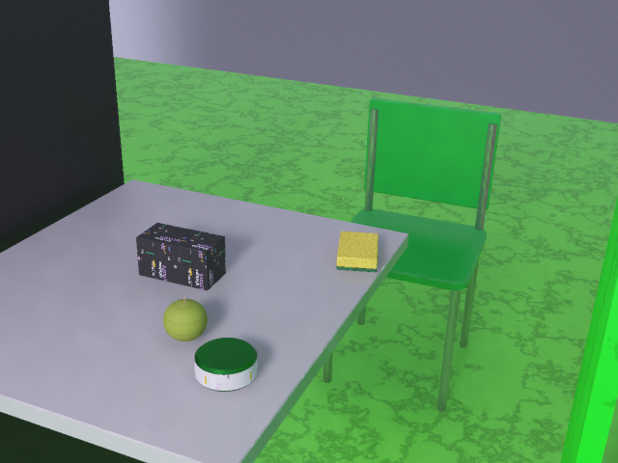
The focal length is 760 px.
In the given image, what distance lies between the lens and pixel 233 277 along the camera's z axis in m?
1.293

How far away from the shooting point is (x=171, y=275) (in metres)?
1.264

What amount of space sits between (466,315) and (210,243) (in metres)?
1.588

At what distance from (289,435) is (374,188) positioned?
0.868 m

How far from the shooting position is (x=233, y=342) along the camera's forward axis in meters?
1.051

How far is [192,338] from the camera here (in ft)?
3.597

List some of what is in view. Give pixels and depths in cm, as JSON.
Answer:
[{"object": "sponge", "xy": [357, 252], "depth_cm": 133.5}, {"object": "box", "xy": [182, 256], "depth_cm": 124.0}, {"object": "can", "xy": [226, 364], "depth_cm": 100.6}]

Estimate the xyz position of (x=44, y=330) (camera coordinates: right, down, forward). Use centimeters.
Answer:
(-39.3, 14.7, 113.1)

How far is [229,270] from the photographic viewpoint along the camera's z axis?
1315 millimetres

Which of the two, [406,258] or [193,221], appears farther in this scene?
[406,258]

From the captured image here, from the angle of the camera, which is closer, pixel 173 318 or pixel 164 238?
pixel 173 318

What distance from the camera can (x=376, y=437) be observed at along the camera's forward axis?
2254mm

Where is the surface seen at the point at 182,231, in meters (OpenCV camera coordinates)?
(-0.213, -0.001, 1.286)

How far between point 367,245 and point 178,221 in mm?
387

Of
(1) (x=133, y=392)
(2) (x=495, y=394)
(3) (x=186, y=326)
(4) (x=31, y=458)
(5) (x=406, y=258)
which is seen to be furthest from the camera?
(2) (x=495, y=394)

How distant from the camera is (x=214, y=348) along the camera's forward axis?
1038 millimetres

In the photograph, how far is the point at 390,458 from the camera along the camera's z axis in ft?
7.133

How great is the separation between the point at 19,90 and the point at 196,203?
15.96 inches
